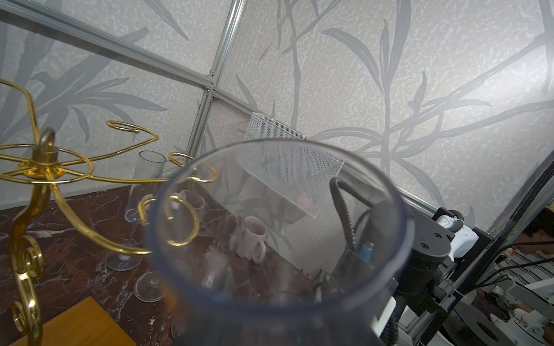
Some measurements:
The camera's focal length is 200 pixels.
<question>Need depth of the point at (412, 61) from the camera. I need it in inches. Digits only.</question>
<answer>22.6</answer>
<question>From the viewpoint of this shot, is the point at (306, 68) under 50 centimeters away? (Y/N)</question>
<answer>N.</answer>
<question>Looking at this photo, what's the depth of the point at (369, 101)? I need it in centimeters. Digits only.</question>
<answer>62.7</answer>
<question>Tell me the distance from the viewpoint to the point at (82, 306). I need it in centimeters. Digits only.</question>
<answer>33.7</answer>
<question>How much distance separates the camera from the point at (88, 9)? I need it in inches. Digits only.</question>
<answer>16.8</answer>
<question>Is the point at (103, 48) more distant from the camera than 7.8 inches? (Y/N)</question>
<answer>Y.</answer>
